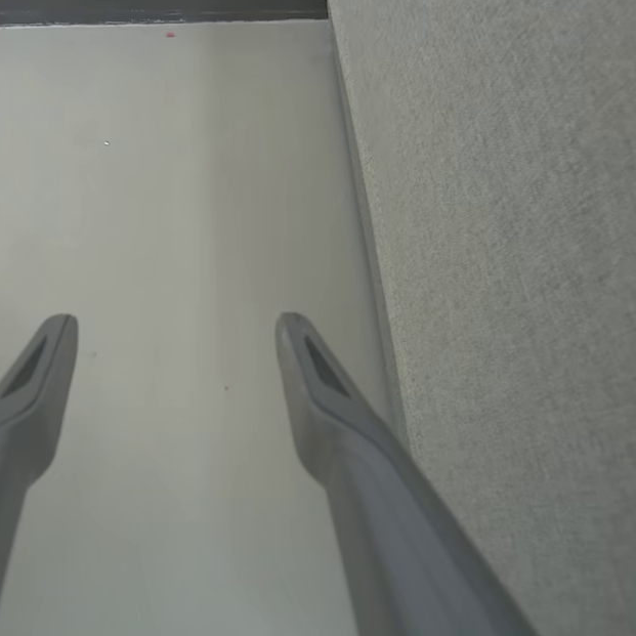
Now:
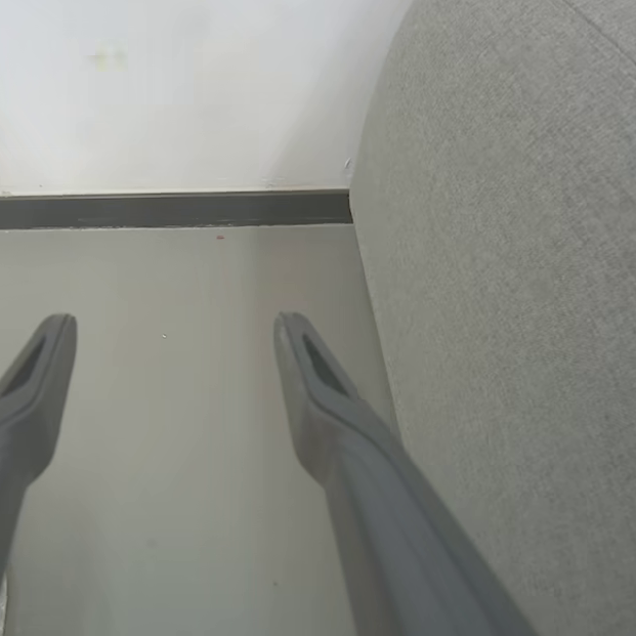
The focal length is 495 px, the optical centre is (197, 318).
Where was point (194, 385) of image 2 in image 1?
[139, 197]
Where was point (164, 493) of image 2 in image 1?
[107, 307]
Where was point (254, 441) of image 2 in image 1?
[206, 253]
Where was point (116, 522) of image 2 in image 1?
hidden
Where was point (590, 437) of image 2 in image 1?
out of view
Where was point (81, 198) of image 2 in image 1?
out of view
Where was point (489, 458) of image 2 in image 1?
[484, 175]
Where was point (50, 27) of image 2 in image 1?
out of view
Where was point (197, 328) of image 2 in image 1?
[142, 136]
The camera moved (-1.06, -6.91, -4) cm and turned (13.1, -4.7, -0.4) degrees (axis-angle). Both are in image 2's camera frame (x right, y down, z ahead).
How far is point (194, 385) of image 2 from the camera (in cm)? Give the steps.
Match in image 1: (139, 197)
Lens distortion: small
Without the rotation = (139, 197) rotated by (-13.1, 4.7, 0.4) degrees = (182, 313)
Parallax in y = 313 - 385 = -72 px
Pixels from centre = 313 - 318 = -5 px
Depth = (focal length × move down - pixels from centre × move ahead) / parallax = (495 × (-6.91) - (-5) × (-4)) / (-72) = (-3420.45 - 20) / (-72) = -3440.45 / (-72) = 47.8 cm
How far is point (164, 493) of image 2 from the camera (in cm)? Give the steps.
Match in image 1: (107, 307)
Lens distortion: small
Without the rotation = (107, 307) rotated by (-13.1, 4.7, 0.4) degrees = (147, 421)
Parallax in y = 421 - 493 = -72 px
Pixels from centre = 421 - 318 = 103 px
Depth = (focal length × move down - pixels from centre × move ahead) / parallax = (495 × (-6.91) - 103 × (-4)) / (-72) = (-3420.45 - (-412)) / (-72) = -3008.45 / (-72) = 41.8 cm
